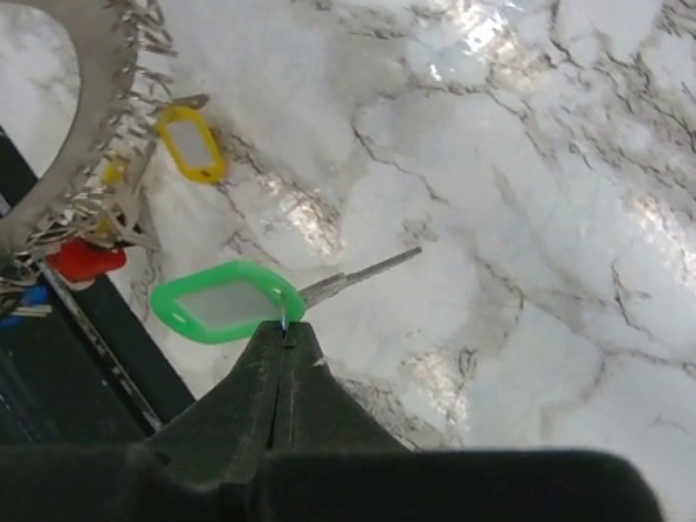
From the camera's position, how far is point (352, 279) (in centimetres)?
29.7

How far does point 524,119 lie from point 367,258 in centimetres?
9.0

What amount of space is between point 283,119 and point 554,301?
14.5cm

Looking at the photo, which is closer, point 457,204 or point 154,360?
point 457,204

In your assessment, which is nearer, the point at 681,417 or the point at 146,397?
the point at 681,417

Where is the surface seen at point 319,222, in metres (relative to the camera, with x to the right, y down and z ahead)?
(-0.013, -0.018, 0.301)

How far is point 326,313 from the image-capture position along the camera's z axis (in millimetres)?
306

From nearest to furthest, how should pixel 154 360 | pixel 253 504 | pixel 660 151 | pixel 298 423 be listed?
pixel 253 504 → pixel 298 423 → pixel 660 151 → pixel 154 360

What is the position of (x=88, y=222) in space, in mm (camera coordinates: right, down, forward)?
(-100, -15, 244)

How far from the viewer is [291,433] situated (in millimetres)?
83

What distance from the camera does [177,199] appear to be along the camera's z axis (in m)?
0.32

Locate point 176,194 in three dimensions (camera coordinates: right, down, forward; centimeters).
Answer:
(-8.5, -3.3, 31.7)

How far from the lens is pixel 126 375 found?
339mm

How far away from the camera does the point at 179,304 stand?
15.5 centimetres

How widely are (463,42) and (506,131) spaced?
0.138 feet

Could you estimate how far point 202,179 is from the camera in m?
0.30

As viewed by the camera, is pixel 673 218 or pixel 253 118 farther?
pixel 253 118

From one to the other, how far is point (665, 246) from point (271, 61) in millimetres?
187

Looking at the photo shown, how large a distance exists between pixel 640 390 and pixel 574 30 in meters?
0.15

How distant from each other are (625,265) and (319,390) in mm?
210

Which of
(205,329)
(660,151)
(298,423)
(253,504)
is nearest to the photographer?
(253,504)

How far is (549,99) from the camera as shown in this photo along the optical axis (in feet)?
0.89

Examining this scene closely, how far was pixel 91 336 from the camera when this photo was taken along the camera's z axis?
1.119 ft
